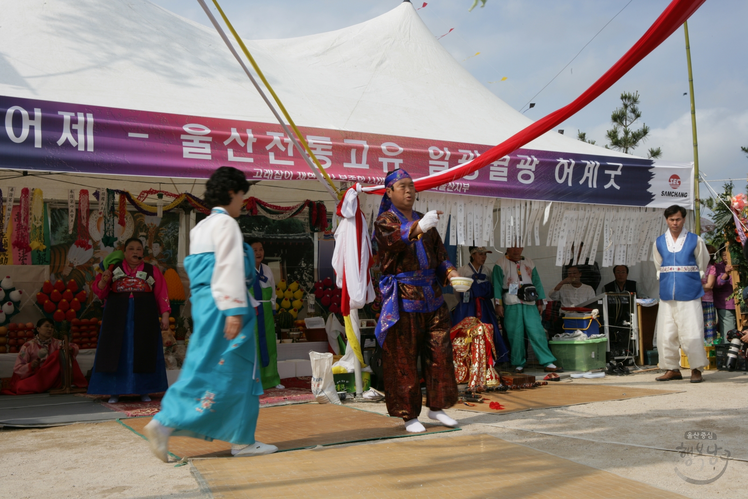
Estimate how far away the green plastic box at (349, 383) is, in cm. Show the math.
Edges: (334, 383), (370, 381)
Physical span: about 31.7 cm
Apparent span = sqrt((370 - 334)^2 + (383 - 381)^2) = 36 px
Focal length: about 620 px
Distance from the camera = focal length * physical span / apparent span = 620 * 31.7 / 36 = 545.9 cm
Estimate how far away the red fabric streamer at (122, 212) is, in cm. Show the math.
Edges: (123, 192), (121, 226)
Physical span: about 35.8 cm
Apparent span = sqrt((123 - 121)^2 + (226 - 192)^2) = 34 px
Distance from the camera = focal length * physical span / apparent span = 620 * 35.8 / 34 = 652.8 cm
